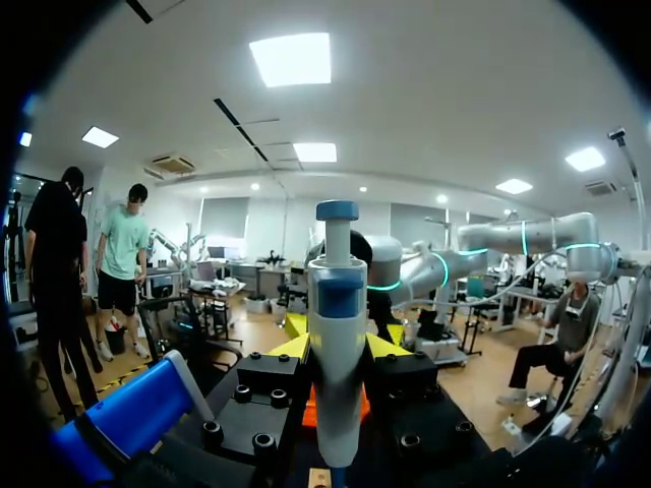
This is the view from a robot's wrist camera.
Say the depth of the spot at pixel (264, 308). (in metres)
Somewhere near 3.576 m.
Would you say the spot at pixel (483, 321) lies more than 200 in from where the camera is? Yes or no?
No.
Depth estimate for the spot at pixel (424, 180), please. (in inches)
Maybe 146.0 in.
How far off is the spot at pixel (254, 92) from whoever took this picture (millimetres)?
The camera is 1507 mm from the spot at pixel (254, 92).
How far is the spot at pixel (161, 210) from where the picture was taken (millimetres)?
Somewhere near 3848 mm.
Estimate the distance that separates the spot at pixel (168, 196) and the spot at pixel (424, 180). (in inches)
231.1 in
